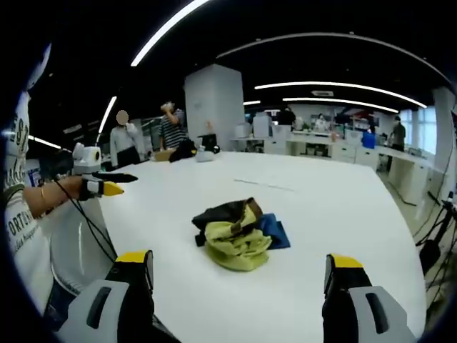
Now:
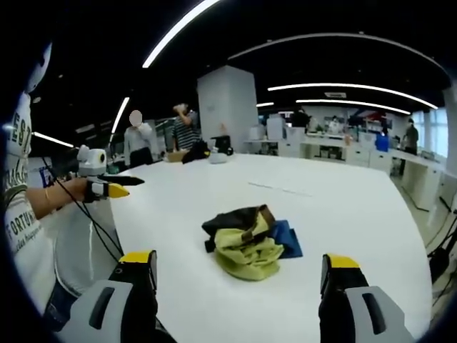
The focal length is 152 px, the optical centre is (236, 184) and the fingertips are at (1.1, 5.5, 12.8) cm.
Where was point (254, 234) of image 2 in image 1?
[243, 225]
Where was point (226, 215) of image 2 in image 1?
[215, 209]
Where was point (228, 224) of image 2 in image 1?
[217, 218]
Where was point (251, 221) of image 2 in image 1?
[239, 213]
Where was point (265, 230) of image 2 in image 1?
[253, 222]
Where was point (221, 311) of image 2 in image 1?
[213, 302]
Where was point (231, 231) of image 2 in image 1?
[220, 224]
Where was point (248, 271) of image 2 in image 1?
[238, 261]
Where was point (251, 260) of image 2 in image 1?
[241, 251]
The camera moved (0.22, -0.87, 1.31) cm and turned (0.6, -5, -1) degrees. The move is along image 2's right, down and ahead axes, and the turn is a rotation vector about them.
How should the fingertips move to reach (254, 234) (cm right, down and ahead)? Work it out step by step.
Same point in image 1: (243, 225)
Lens distortion: small
Corrected for the turn = (243, 225) rotated by (-0.6, 5, 1) degrees = (256, 227)
Disparity in y = 227 - 234 = -7 px, too small to triangulate
Depth by eye ~ 25.4 cm
Right of the camera ~ 3.2 cm
Down from the camera ~ 8.7 cm
Offset = (right, down, depth) - fingertips = (3.2, 8.7, 25.4) - (1.1, 5.5, 12.8) = (2.1, 3.2, 12.6) cm
Between the fingers? no
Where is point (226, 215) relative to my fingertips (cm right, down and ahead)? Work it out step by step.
Same point in image 1: (215, 209)
Lens distortion: small
Corrected for the turn = (215, 209) rotated by (-0.6, 5, 1) degrees = (228, 210)
Disparity in y = 210 - 215 = -5 px, too small to triangulate
Depth by eye ~ 33.0 cm
Right of the camera ~ -2.1 cm
Down from the camera ~ 6.9 cm
Offset = (right, down, depth) - fingertips = (-2.1, 6.9, 33.0) - (1.1, 5.5, 12.8) = (-3.2, 1.4, 20.2) cm
Between the fingers? no
